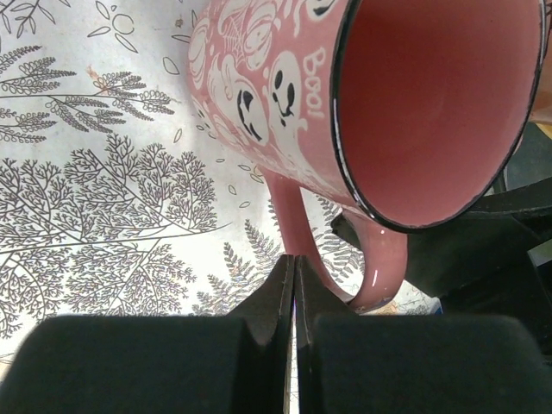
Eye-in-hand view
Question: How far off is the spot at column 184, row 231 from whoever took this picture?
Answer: 202mm

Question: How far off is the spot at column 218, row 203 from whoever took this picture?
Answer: 207mm

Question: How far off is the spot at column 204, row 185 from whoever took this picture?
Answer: 200mm

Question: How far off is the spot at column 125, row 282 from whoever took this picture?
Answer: 196mm

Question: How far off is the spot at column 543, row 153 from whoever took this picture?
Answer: 364mm

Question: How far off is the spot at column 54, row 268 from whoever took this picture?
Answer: 178mm

